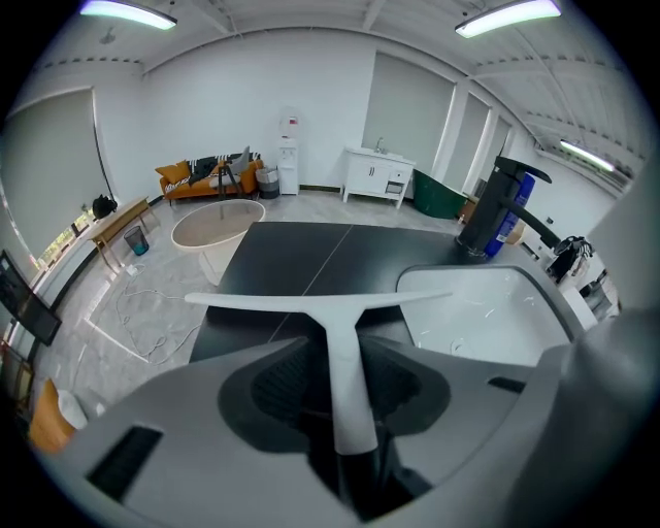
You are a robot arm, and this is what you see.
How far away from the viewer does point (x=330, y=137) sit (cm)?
Close to 203.5cm.
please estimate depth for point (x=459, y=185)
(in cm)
Roughly 265.3cm from the viewpoint.
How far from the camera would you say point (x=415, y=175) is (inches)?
Point (x=415, y=175) sits about 87.0in away.
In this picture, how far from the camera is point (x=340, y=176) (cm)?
That's 247.2cm.
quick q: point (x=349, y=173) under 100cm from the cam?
nope
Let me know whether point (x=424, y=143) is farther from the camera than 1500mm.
yep
